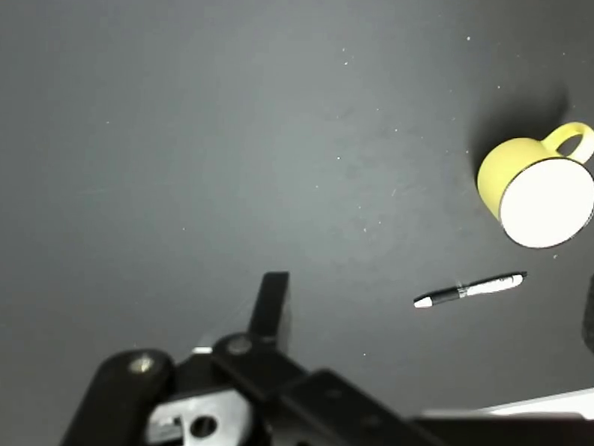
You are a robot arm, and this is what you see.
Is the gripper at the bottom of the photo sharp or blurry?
Somewhat blurry

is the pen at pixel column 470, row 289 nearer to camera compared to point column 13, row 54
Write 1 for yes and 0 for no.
0

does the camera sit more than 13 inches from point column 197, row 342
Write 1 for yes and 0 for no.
1

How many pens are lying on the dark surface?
There is one pen.

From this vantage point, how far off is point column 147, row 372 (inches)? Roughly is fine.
about 4 inches

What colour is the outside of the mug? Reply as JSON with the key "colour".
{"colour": "yellow"}

